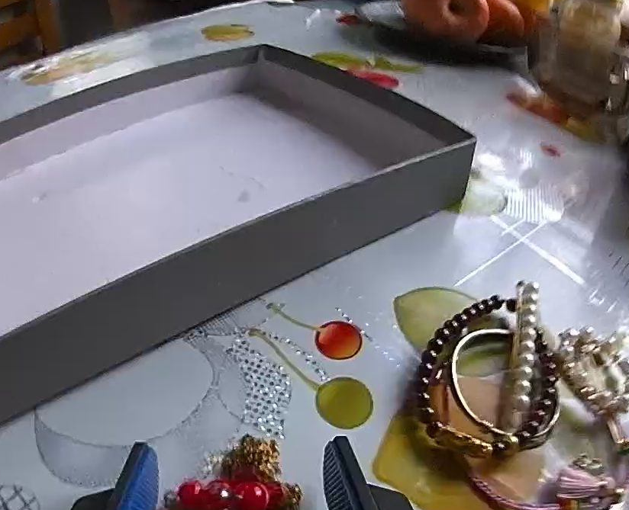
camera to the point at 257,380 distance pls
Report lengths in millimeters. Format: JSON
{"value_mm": 153}
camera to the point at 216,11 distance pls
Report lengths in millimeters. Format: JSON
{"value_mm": 584}
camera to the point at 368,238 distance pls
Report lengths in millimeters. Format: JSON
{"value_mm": 207}
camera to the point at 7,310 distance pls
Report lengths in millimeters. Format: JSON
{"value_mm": 167}
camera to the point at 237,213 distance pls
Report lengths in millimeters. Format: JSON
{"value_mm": 221}
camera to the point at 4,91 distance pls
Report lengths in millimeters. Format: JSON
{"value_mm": 400}
